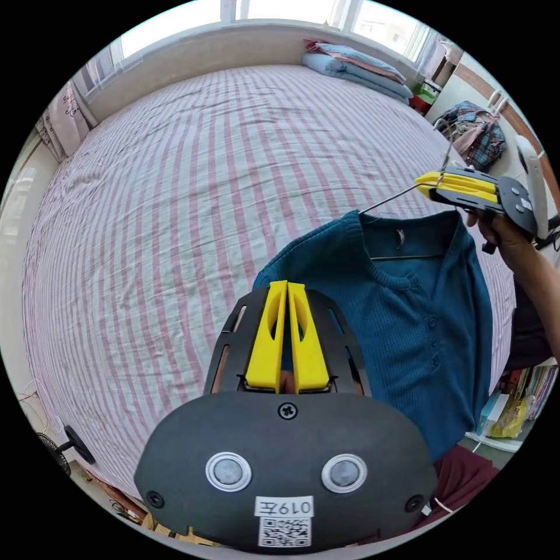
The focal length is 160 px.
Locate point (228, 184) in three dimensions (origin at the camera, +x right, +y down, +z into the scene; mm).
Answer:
(-110, -208, 294)

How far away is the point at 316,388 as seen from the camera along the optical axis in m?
0.062

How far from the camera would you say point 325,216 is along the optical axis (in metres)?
0.287

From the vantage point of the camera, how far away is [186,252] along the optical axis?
0.880ft

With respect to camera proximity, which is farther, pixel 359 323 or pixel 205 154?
pixel 205 154

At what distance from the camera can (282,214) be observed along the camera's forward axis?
0.287m

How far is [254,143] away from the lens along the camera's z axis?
0.315 meters

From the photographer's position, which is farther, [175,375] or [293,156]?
[293,156]

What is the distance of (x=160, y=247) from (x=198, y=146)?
0.969 feet

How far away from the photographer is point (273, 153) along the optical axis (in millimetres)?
310

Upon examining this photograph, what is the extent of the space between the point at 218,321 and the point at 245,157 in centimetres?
35.6

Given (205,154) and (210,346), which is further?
(205,154)

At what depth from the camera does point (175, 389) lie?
223 millimetres

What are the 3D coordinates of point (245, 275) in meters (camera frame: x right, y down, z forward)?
(-0.060, -0.016, 0.270)

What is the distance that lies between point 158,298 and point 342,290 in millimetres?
320

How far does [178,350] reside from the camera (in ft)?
0.781

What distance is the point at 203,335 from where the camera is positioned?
0.247m

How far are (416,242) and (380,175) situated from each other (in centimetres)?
19.2

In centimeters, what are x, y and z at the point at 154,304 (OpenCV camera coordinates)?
(-23.2, 3.6, 24.7)

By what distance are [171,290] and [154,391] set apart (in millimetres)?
202

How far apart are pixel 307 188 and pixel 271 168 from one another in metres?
0.094
